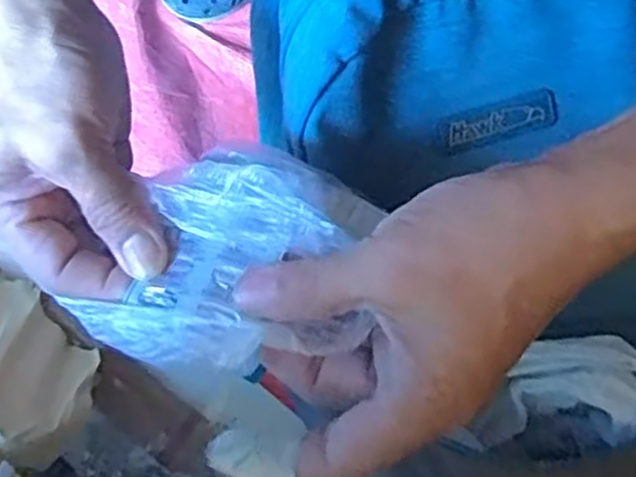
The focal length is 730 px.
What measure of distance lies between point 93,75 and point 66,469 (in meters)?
0.386

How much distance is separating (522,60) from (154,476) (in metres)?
0.393

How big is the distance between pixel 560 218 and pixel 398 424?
0.092 m

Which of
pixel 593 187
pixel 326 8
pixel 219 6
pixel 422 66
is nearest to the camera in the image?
pixel 593 187

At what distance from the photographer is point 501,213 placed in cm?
26.1

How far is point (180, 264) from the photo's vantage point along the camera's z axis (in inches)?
12.46

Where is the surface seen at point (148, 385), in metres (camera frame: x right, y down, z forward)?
(-0.134, 0.114, 0.580)

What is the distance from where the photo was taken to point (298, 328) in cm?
29.6

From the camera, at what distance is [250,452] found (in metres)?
0.296

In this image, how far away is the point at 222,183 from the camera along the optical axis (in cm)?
30.9

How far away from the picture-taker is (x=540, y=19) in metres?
0.414

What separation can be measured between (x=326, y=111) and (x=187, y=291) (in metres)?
0.118

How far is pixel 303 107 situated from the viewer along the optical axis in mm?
364

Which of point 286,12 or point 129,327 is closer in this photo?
point 129,327

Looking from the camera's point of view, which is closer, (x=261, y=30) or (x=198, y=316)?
(x=198, y=316)

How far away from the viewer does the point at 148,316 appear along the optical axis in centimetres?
30.5

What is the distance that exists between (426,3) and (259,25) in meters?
0.104

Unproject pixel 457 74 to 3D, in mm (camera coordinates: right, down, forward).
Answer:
(78, -92, 413)

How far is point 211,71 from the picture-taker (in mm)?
617

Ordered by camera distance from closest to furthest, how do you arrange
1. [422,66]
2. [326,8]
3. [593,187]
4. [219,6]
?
[593,187], [326,8], [422,66], [219,6]

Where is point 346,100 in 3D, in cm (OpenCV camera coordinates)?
(1.4, -7.0, 36.9)

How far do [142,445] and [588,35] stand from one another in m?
0.429

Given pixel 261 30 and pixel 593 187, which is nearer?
pixel 593 187
